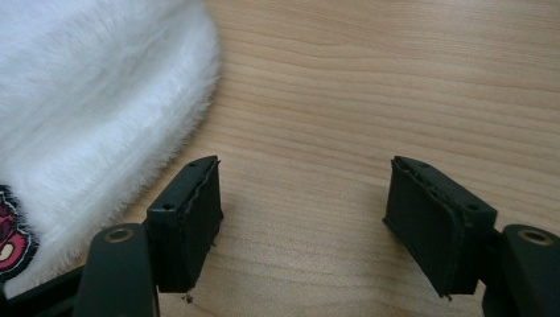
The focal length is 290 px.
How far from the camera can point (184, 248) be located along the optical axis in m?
0.063

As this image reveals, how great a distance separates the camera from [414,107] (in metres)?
0.131

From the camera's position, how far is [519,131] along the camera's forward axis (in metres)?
0.124

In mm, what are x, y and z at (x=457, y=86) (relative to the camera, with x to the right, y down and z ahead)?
(86, -35, 137)

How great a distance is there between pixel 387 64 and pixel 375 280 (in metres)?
0.105

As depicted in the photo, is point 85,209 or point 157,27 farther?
point 157,27

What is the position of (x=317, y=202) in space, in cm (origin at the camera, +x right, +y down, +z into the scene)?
(1.4, 1.7, 10.9)

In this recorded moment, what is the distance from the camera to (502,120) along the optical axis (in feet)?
0.416

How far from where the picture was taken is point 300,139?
123mm

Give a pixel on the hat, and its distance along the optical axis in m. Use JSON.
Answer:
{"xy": [85, 99], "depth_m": 0.120}

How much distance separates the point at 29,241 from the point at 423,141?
15.2 centimetres

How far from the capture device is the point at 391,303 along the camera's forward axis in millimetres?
93

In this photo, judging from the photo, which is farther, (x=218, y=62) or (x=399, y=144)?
(x=218, y=62)

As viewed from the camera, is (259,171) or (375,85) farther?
(375,85)

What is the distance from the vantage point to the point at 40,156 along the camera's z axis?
0.366ft

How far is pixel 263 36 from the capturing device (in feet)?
0.519

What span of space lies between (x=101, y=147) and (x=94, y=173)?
1.1 cm

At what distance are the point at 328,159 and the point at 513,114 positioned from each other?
0.089 metres
